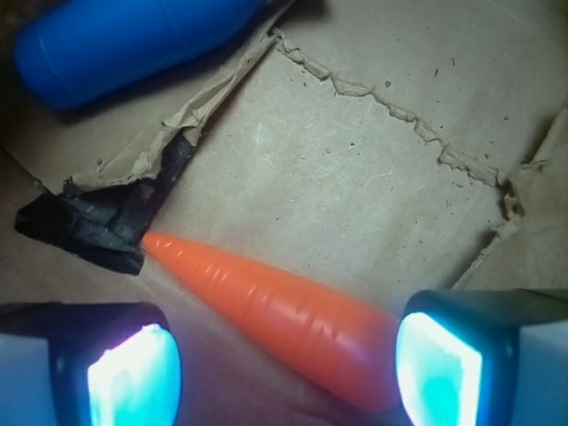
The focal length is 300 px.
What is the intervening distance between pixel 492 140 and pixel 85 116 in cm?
15.5

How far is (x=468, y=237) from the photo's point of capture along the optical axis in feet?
0.34

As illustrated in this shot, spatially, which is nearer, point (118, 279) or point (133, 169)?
point (133, 169)

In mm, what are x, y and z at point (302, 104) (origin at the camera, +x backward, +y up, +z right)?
(-110, 40, 7)

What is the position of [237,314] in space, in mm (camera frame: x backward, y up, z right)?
(-95, -33, -15)

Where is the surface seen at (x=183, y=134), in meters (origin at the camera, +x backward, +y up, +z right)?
(-0.099, 0.027, -0.034)

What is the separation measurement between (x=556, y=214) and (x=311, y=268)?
0.09 meters

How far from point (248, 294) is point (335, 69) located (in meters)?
0.09

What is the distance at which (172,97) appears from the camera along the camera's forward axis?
0.361 ft

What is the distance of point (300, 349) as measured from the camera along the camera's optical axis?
90mm

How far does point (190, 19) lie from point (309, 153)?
0.194 ft

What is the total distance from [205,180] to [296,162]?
34mm

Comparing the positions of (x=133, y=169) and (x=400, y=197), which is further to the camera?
(x=400, y=197)

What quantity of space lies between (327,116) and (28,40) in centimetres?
10.5

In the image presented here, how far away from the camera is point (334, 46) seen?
0.363ft

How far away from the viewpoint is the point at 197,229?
10.7 centimetres

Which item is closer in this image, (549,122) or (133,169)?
(133,169)

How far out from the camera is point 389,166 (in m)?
0.11

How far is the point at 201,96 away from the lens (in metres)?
0.10

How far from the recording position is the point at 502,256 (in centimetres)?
10.1

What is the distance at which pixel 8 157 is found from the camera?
11.1cm
